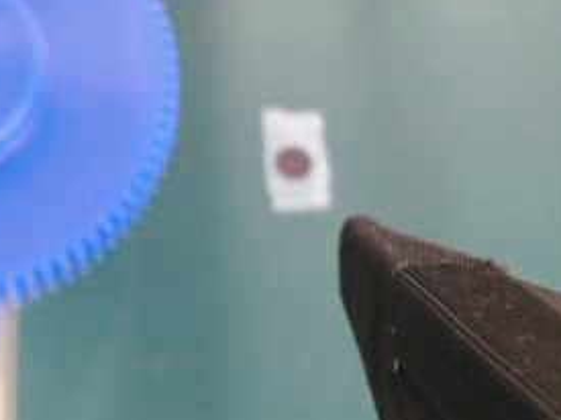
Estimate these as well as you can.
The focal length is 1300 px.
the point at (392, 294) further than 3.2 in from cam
yes
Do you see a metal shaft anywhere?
no
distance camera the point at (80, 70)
13.1 in
